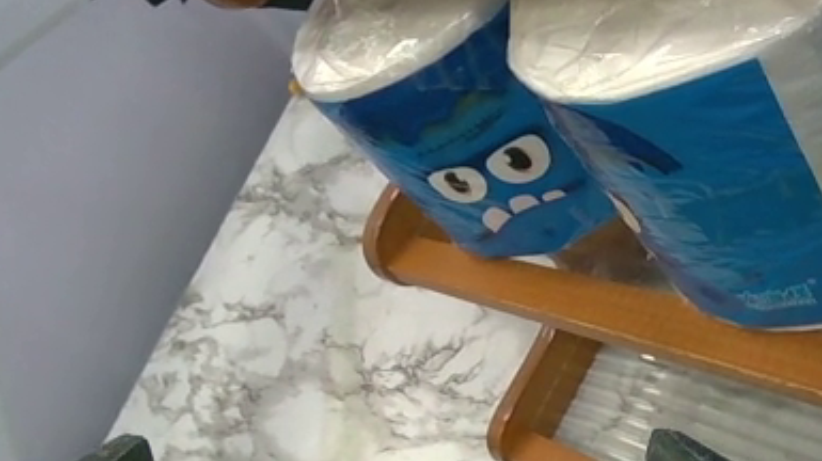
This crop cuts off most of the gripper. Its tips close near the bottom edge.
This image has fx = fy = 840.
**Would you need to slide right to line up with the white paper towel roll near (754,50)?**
Yes

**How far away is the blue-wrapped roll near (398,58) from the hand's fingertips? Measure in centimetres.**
About 14.9 centimetres

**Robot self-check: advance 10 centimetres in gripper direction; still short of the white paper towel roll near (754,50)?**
No

